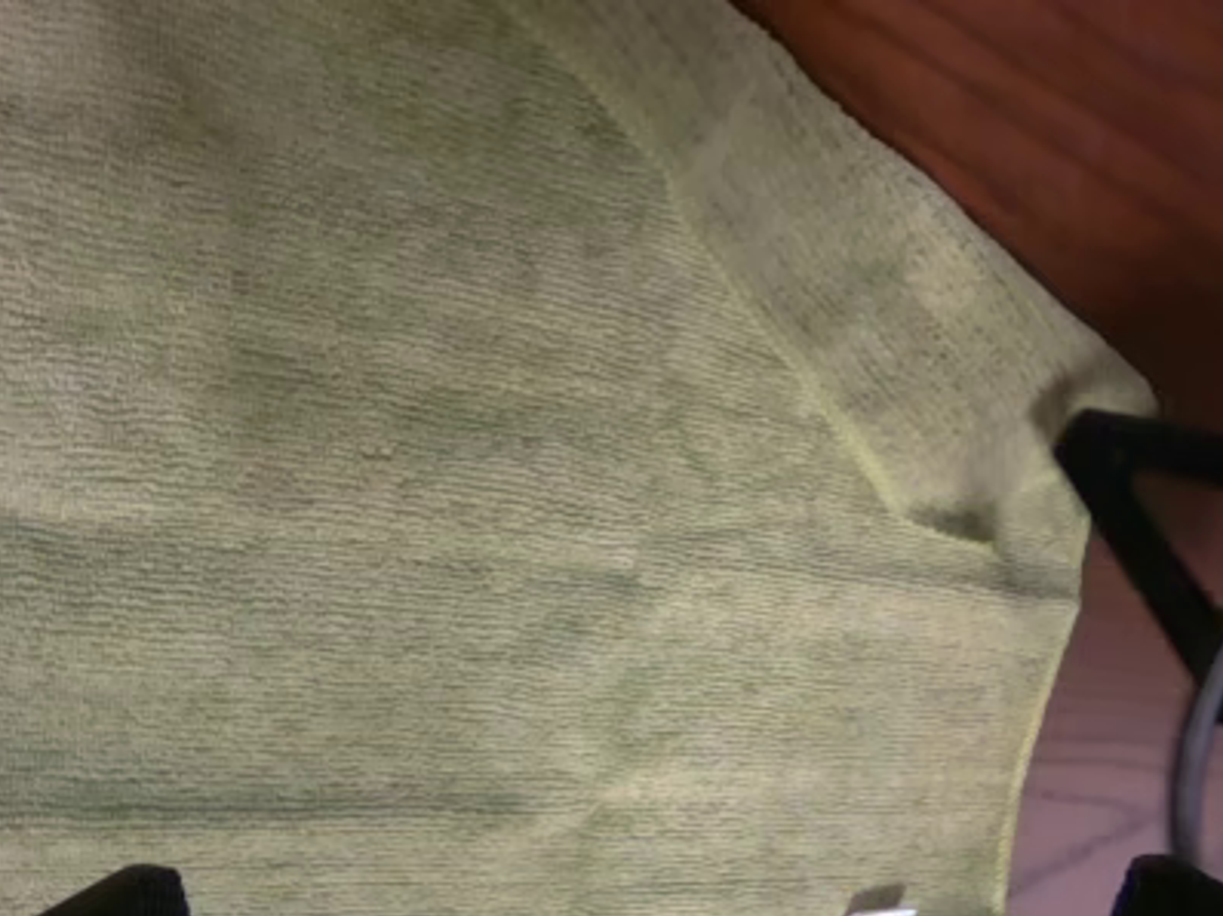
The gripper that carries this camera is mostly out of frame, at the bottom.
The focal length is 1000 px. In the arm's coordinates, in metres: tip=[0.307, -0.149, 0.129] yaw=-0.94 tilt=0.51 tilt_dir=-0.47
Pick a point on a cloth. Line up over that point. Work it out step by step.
Cloth: pixel (462, 548)
Where the gripper would land: (341, 575)
Error right in the picture: about 0.027 m
Error up in the picture: about 0.004 m
Picture right, in the arm's axes = (cos(yaw), sin(yaw)) = (cos(-0.94), sin(-0.94)) = (0.590, -0.808)
Picture up, in the arm's axes = (-sin(yaw), cos(yaw)) = (0.808, 0.590)
Move = error right * picture right + error up * picture up = 0.027 * (0.590, -0.808) + 0.004 * (0.808, 0.590) = (0.019, -0.019) m
New position = tip + move = (0.307, -0.149) + (0.019, -0.019) = (0.326, -0.168) m
Length of the move = sqrt(0.019^2 + (-0.019)^2) = 0.027 m
Lined up before moving (within 0.02 m)? 0.027 >= 0.02, so no
